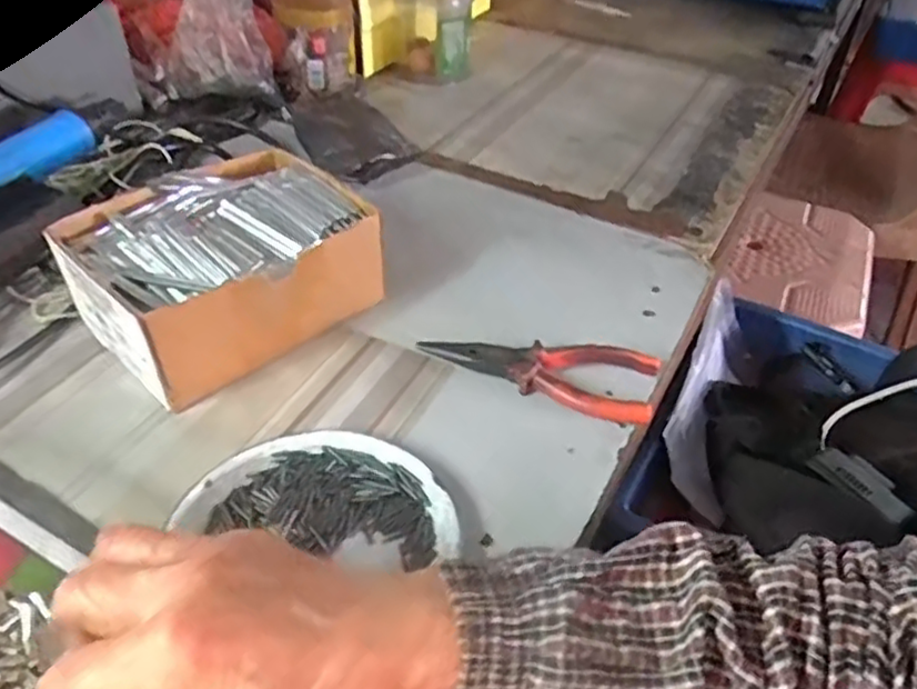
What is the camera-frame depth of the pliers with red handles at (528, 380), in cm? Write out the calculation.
Opposite edges: (416, 346), (654, 406)
Actual size across the line of sight ≈ 15.0 cm
Size in pixels = sqrt((654 - 416)^2 + (406 - 346)^2) = 245 px
Focal length ≈ 730 px
Distance from the camera = focal length * actual size / size in pixels = 730 * 15.0 / 245 = 44.7 cm
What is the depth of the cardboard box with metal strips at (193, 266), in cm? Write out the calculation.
Opposite edges: (94, 337), (356, 193)
Actual size across the line of sight ≈ 19.0 cm
Size in pixels = sqrt((356 - 94)^2 + (337 - 193)^2) = 299 px
Distance from the camera = focal length * actual size / size in pixels = 730 * 19.0 / 299 = 46.4 cm
